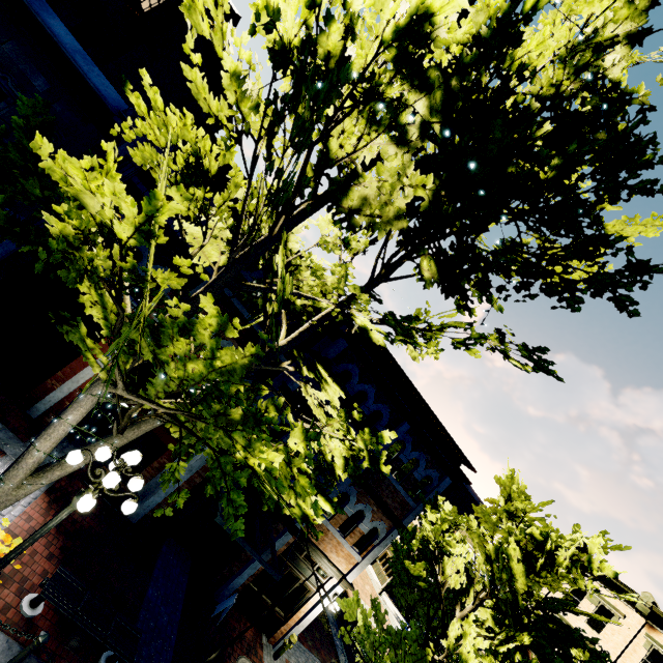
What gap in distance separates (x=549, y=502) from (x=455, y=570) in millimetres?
3965

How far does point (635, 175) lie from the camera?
5520mm

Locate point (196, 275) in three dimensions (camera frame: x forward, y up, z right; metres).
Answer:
(10.60, 1.81, -4.32)

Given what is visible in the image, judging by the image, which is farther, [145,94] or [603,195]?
[145,94]

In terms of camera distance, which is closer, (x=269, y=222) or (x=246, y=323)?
(x=269, y=222)

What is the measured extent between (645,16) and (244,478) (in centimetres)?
930

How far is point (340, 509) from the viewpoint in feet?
20.5

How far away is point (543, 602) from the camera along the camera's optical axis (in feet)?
26.2

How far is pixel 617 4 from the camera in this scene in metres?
5.53

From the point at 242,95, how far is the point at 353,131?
169 centimetres

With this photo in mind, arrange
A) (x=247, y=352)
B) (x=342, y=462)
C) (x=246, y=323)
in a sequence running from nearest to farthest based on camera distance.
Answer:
(x=247, y=352)
(x=342, y=462)
(x=246, y=323)

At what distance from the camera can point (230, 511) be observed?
4352 mm

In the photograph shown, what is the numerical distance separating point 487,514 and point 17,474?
1055cm

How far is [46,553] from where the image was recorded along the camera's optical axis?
24.1ft

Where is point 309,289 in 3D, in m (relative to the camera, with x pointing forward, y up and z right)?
(7.33, 0.93, -0.49)

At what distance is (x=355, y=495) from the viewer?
39.9 ft

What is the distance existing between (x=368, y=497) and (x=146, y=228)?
1179cm

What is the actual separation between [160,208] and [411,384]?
33.5ft

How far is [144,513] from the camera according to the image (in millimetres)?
10305

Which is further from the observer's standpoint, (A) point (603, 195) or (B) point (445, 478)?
(B) point (445, 478)

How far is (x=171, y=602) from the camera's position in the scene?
930 cm

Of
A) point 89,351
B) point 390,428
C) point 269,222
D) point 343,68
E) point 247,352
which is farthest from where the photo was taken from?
point 390,428

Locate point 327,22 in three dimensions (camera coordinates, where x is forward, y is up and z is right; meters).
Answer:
(3.68, 3.43, -0.04)
